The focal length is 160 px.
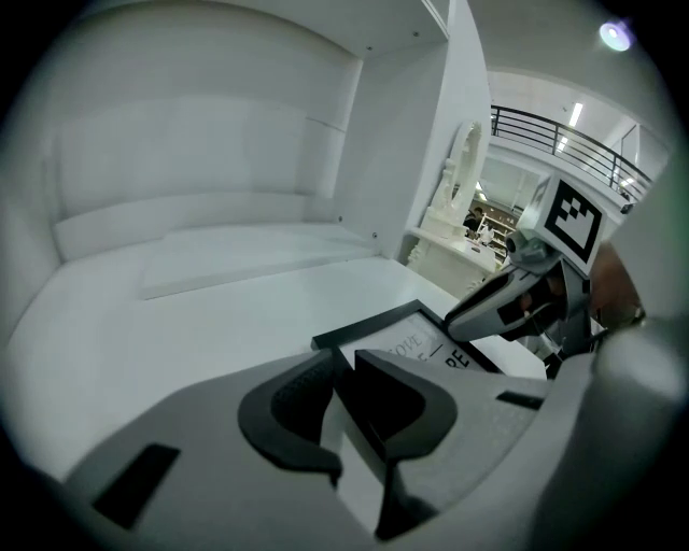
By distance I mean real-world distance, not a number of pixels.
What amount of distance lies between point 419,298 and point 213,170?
46.2 cm

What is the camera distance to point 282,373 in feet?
0.235

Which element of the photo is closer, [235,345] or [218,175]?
[235,345]

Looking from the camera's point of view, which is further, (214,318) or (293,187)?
(293,187)

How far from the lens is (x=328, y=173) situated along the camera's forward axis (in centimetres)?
41.9

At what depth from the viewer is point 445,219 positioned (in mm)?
781

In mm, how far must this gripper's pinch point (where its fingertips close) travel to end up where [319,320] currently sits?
64

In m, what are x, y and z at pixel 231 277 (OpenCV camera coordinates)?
(-0.138, 0.005, 0.177)

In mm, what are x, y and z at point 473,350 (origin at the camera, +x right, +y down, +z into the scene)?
(149, 89, 149)

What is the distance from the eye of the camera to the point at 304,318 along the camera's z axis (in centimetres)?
16.2

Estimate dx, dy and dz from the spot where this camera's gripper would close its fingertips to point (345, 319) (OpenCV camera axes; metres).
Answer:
(-0.007, -0.003, 0.064)

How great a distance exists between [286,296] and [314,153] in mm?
383

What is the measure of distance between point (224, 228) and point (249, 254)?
0.433 ft

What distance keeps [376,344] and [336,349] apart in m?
0.037

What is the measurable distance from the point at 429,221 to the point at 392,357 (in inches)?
36.21

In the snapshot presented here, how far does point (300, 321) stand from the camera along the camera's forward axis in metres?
0.157

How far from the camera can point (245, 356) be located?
0.110 meters

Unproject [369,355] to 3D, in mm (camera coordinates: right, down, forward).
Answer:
(16, 53, 97)

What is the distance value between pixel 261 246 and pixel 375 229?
25.2 cm

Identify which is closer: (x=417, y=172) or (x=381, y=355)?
(x=381, y=355)

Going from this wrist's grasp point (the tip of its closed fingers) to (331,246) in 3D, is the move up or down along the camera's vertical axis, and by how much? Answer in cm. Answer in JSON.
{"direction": "up", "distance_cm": 10.3}

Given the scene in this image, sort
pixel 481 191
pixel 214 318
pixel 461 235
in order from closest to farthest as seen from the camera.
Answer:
pixel 214 318
pixel 461 235
pixel 481 191

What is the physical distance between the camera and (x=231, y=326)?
5.07 inches

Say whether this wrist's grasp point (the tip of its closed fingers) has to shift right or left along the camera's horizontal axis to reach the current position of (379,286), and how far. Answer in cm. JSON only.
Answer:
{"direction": "right", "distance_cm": 4.6}

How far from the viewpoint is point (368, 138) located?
31.6 centimetres

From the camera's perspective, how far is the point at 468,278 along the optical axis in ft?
2.146

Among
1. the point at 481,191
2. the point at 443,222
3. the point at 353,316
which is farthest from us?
the point at 481,191
